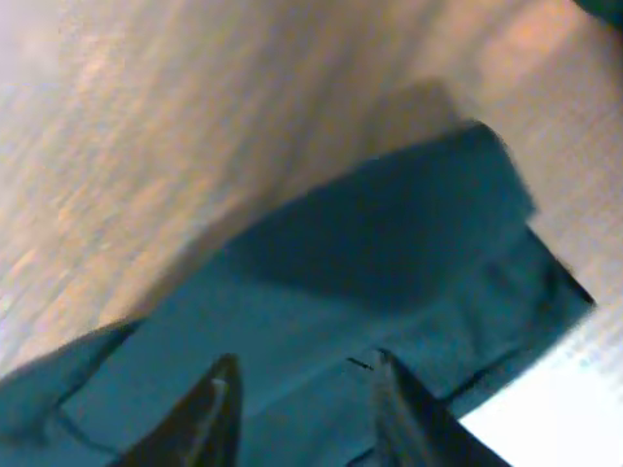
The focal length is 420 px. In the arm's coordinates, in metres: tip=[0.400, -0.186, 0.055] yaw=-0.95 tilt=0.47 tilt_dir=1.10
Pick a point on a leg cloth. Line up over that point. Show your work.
Leg cloth: pixel (386, 260)
Spot straight below the gripper: (342, 323)
Gap right in the picture: about 0.016 m
Gap up in the picture: about 0.024 m
Picture right, in the arm's axes = (cos(yaw), sin(yaw)) = (cos(-0.95), sin(-0.95)) = (0.582, -0.813)
Picture up, in the arm's axes = (-sin(yaw), cos(yaw)) = (0.813, 0.582)
Move = gap right * picture right + gap up * picture up = 0.016 * (0.582, -0.813) + 0.024 * (0.813, 0.582) = (0.029, 0.001) m
New position = tip + move = (0.400, -0.186) + (0.029, 0.001) = (0.429, -0.185) m
Length of the move = sqrt(0.029^2 + 0.001^2) = 0.029 m
Already lined up (within 0.02 m)? 0.029 >= 0.02, so no
